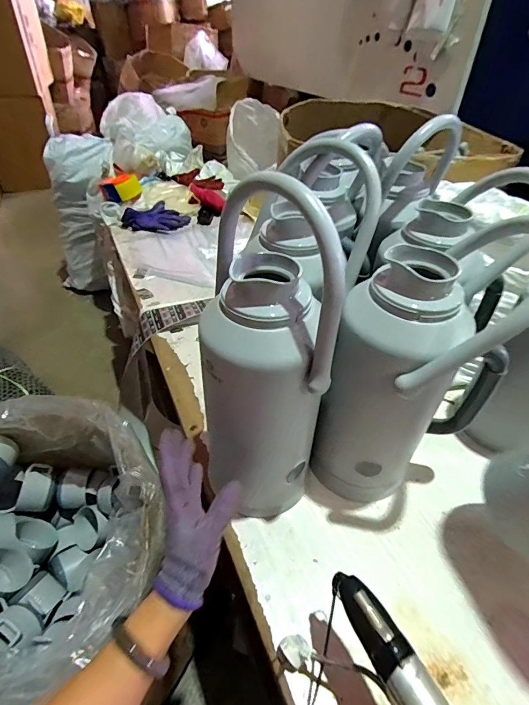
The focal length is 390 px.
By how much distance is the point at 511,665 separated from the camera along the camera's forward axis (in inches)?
18.93

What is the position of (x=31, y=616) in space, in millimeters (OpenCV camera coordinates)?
(-478, 541, 795)

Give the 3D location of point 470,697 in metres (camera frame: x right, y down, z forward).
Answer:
(0.241, 0.403, 0.453)

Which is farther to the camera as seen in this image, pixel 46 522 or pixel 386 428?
pixel 46 522

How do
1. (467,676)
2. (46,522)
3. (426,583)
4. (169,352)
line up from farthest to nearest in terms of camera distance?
1. (46,522)
2. (169,352)
3. (426,583)
4. (467,676)

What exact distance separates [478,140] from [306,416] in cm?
122.9

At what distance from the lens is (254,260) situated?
436 mm

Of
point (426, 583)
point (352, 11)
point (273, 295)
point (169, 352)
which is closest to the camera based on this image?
point (273, 295)

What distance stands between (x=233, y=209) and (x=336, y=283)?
0.157m

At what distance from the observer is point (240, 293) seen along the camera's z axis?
0.404m

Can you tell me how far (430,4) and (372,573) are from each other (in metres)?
2.105

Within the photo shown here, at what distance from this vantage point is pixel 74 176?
170.7 cm

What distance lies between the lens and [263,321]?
0.409 m

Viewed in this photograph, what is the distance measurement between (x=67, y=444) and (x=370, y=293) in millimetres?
803

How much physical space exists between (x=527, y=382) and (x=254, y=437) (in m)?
0.422

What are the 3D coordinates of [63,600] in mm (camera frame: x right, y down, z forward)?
(-450, 555, 867)

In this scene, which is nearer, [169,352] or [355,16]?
[169,352]

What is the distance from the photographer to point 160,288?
1091mm

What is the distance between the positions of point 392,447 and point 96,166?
1.825 metres

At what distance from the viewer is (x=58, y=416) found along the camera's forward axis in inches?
34.59

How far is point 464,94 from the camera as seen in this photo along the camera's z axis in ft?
5.570

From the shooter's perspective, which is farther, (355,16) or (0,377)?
(355,16)

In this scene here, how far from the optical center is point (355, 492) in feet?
2.013
